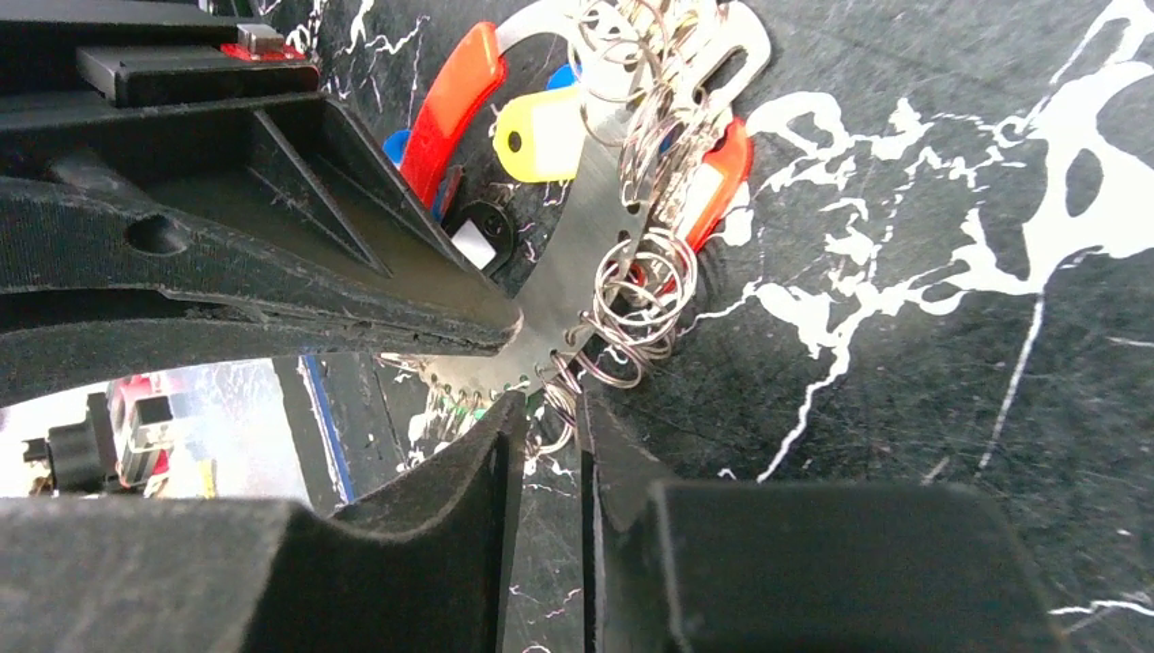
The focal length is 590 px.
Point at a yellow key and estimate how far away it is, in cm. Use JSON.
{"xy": [539, 139], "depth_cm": 15.1}
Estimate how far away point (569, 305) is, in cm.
16.7
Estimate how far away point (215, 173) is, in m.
0.132
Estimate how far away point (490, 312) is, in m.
0.146
